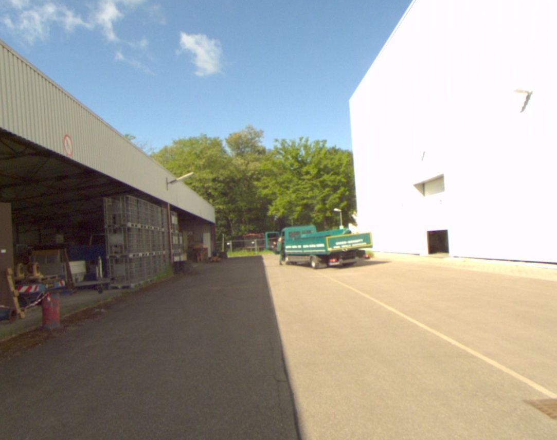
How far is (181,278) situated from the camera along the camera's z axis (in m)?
22.9

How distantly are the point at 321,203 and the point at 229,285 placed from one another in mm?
42819

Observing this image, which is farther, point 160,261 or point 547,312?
point 160,261

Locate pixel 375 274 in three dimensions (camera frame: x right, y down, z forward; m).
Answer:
(4.09, 2.40, 20.49)

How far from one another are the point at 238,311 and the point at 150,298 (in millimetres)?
4879

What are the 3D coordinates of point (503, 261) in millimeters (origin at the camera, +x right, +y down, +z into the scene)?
(8824, 1697, 19075)

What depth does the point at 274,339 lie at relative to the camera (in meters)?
8.05

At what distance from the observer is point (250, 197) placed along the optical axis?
70601 millimetres

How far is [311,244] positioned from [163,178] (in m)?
8.70

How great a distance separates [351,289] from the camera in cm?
1559

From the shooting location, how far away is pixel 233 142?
2798 inches

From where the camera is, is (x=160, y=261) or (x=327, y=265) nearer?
(x=160, y=261)

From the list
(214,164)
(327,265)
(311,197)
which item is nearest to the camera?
(327,265)

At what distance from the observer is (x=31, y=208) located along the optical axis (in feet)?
93.1

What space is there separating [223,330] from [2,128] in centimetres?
568

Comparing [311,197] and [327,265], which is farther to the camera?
[311,197]

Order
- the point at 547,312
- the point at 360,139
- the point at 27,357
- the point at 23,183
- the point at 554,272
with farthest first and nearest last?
the point at 360,139 > the point at 23,183 > the point at 554,272 > the point at 547,312 > the point at 27,357

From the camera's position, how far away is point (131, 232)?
17.2 metres

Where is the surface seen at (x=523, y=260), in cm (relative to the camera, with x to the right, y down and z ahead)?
(888, 151, 1767)

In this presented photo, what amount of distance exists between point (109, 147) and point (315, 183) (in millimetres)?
46593

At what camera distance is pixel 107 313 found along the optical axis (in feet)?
38.6

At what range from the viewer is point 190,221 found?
51353 mm

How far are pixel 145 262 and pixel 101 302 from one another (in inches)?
272
